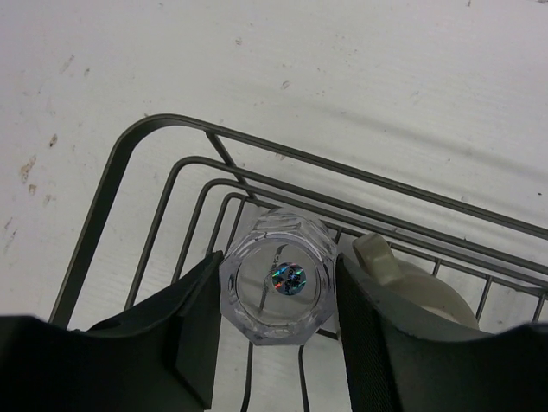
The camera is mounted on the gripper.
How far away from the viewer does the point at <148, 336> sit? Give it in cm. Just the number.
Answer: 6.6
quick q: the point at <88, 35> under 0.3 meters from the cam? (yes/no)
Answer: yes
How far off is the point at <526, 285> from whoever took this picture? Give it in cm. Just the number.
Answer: 21.0
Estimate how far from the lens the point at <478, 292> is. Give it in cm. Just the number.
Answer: 21.3
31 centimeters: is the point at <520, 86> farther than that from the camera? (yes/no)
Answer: no
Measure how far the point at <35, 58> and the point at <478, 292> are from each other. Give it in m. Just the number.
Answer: 0.342
